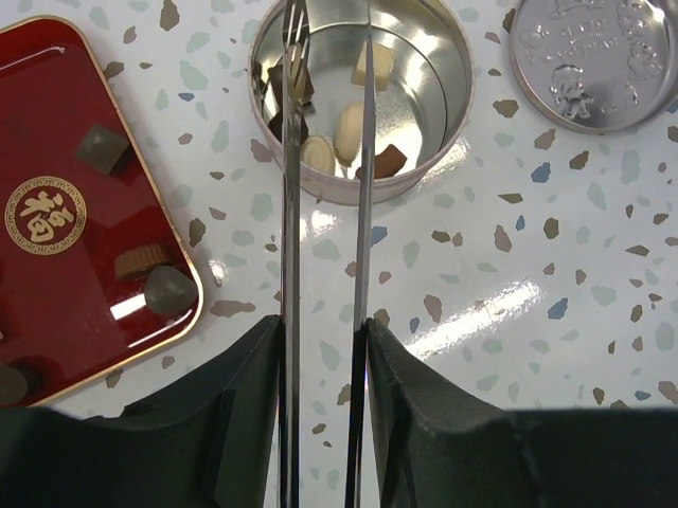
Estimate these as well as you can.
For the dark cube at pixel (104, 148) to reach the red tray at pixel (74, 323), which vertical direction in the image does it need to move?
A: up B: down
B
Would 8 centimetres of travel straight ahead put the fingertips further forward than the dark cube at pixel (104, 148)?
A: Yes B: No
B
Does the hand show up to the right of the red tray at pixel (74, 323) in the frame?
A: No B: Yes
B
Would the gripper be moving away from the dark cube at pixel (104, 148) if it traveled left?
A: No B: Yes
A
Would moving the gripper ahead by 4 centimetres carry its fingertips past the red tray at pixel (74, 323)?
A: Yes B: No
B
